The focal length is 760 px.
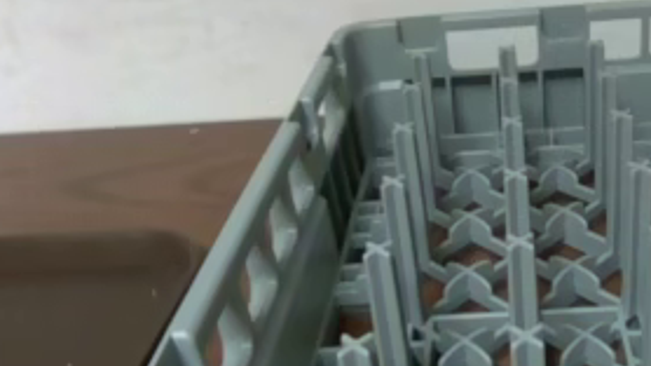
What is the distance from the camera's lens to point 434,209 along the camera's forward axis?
0.451 m

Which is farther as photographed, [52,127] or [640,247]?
[52,127]

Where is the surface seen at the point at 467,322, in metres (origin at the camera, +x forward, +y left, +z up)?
(0.353, -0.067, -0.066)

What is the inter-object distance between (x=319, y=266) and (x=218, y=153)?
24.3 centimetres

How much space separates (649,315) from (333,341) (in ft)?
0.522

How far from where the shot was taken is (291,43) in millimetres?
615

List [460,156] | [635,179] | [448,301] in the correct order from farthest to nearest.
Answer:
1. [460,156]
2. [448,301]
3. [635,179]

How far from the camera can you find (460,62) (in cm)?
52.0

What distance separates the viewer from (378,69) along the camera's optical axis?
0.519 metres

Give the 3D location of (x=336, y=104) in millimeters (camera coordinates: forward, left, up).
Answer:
(467, -9, 47)

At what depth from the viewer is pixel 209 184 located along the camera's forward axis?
0.565 meters

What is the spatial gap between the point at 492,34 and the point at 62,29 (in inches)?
13.59

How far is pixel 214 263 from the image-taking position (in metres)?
0.277

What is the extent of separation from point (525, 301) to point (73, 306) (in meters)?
0.252

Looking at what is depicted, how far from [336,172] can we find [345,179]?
0.013m

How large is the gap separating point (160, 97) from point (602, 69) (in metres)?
0.361

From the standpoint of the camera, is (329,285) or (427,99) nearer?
(329,285)

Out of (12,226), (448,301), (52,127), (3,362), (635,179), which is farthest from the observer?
(52,127)

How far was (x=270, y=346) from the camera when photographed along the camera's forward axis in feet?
1.016

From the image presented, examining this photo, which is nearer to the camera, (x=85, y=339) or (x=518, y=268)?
(x=518, y=268)

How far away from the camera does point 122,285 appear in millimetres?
464

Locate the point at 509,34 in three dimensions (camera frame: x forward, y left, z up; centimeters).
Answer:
(50.6, -12.5, 10.1)

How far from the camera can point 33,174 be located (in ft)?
2.061
